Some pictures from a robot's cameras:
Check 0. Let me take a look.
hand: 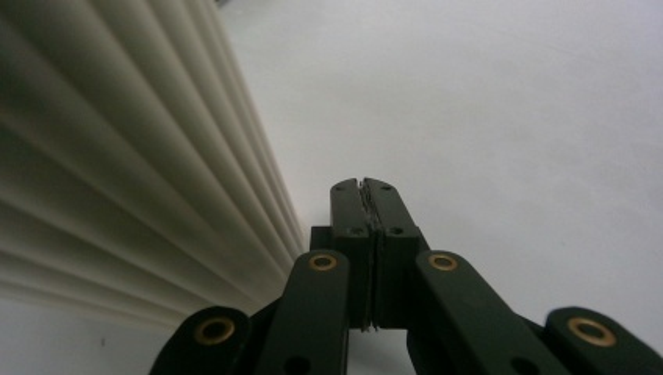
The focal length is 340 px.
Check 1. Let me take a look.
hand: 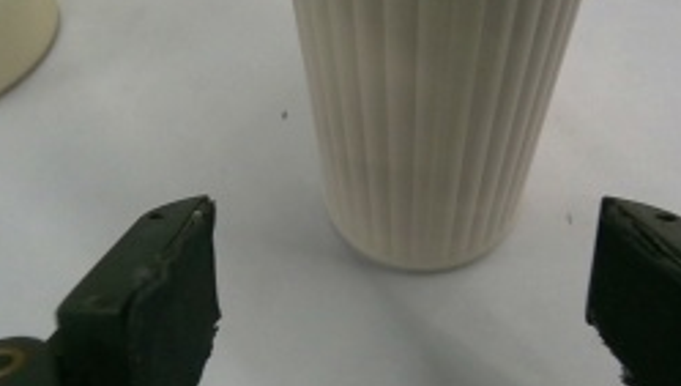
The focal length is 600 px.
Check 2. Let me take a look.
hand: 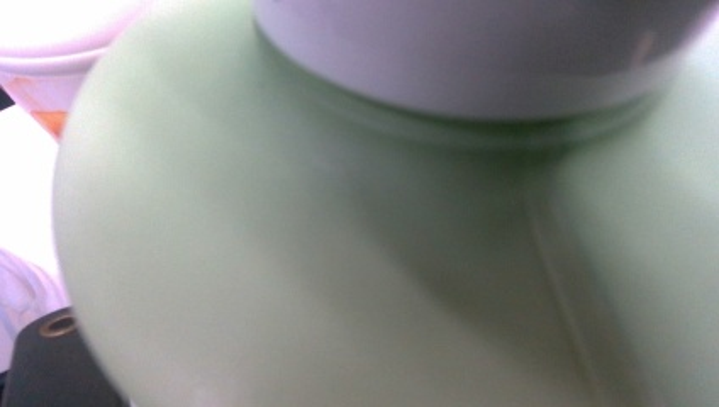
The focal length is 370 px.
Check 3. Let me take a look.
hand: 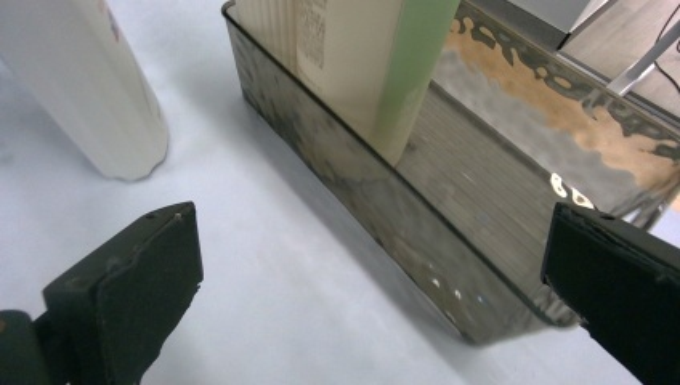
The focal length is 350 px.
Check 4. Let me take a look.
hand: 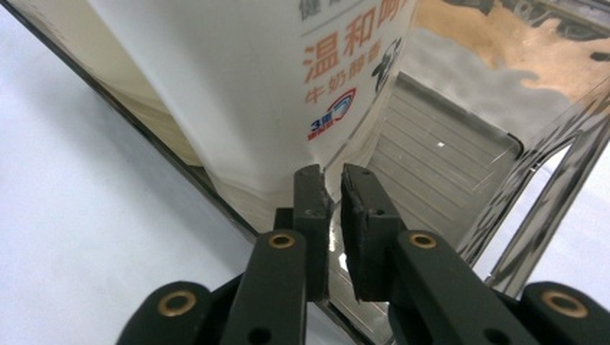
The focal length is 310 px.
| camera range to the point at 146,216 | 0.179 m |
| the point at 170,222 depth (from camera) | 0.177 m |
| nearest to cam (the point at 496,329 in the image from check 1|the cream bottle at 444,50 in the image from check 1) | the cream bottle at 444,50 in the image from check 1 |
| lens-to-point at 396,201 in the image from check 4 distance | 0.175 m |
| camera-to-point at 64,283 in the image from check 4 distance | 0.164 m |
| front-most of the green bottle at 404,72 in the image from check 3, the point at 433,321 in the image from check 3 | the green bottle at 404,72 in the image from check 3 |
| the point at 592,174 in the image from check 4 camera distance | 0.178 m |
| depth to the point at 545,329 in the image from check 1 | 0.147 m |
